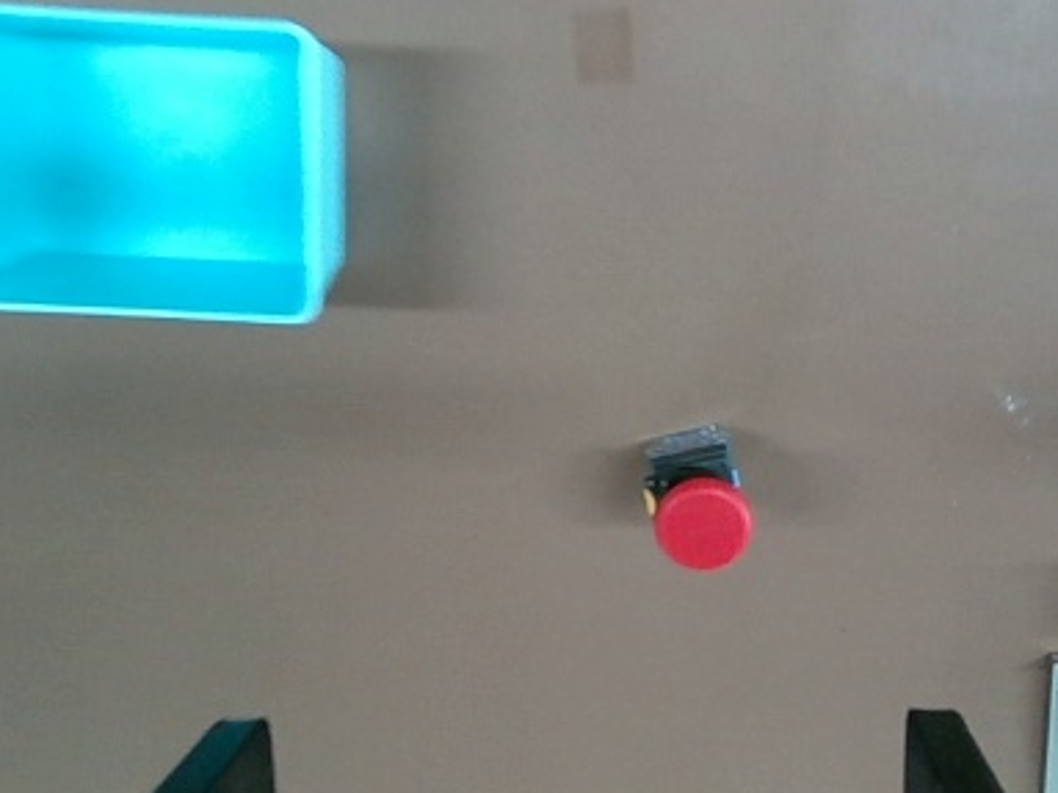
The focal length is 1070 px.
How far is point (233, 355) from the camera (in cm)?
47.1
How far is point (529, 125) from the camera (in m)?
0.454
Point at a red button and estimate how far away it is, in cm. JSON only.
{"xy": [700, 518], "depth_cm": 42.2}
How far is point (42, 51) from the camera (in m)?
0.429
